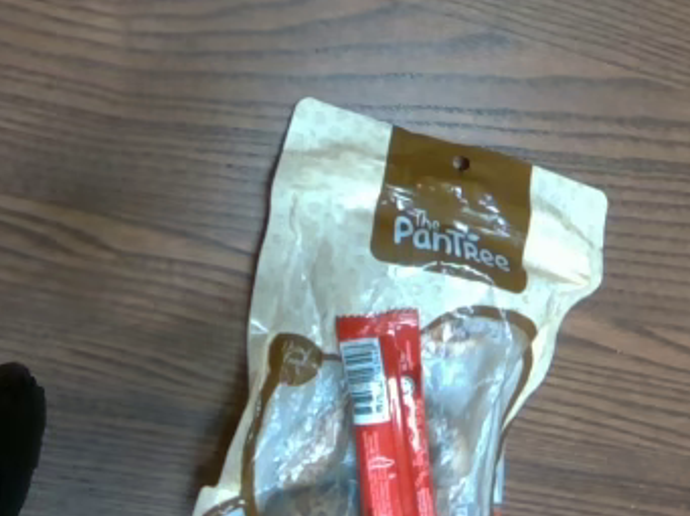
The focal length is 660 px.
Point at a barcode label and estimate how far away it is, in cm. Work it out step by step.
Position in the image: (361, 351)
Edges: (359, 341), (372, 423)
Apparent size = √((372 - 359)² + (423 - 341)²) = 83 px
True size ≈ 3.2 cm
Depth = focal length · true size / apparent size = 660 · 3.2 / 83 = 25.4 cm
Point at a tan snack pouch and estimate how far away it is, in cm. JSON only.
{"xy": [423, 225], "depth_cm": 27.7}
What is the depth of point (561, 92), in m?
0.317
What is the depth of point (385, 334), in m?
0.266
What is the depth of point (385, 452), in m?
0.259
